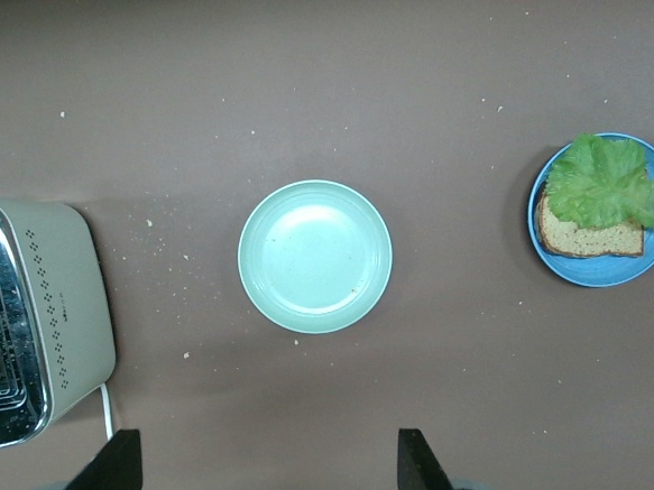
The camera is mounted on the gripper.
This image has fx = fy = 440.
The left-right offset of the toaster with respect to the end effector is 25 cm left.
Looking through the camera, the toaster is about 41 cm away.
